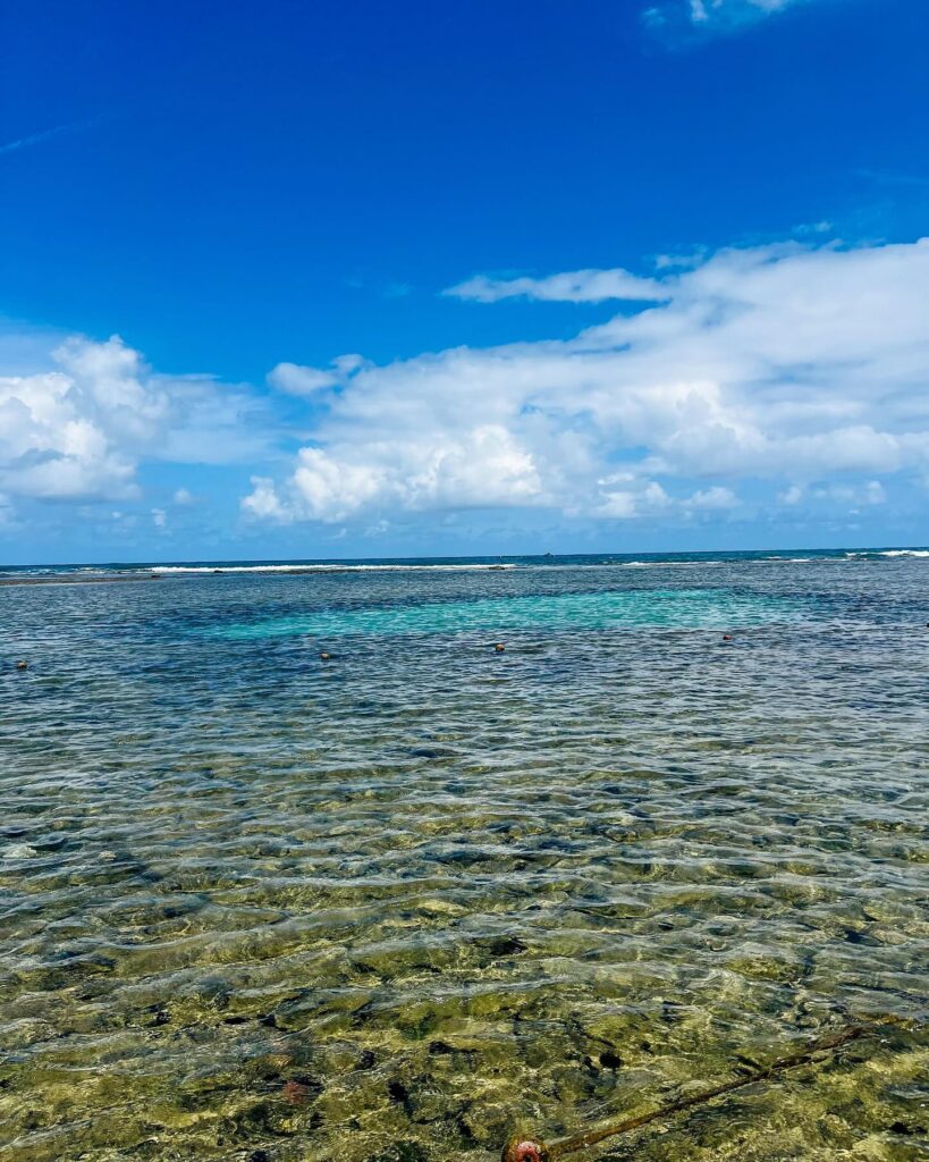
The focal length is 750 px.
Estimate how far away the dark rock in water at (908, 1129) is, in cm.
604.3
